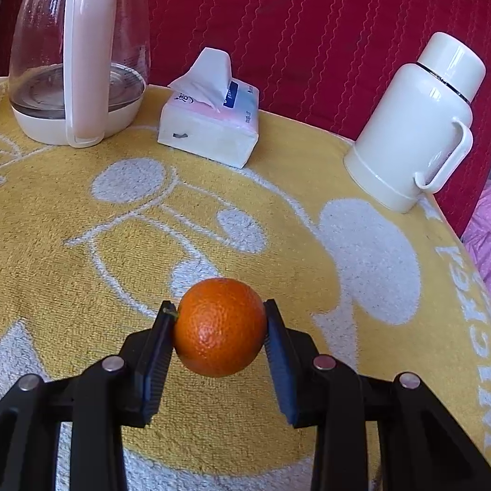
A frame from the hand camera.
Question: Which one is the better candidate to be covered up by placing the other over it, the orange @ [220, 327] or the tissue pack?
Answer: The orange.

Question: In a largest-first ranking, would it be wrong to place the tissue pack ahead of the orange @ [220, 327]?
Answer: No.

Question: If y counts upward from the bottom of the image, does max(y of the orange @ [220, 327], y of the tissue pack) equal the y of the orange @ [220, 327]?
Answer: No.

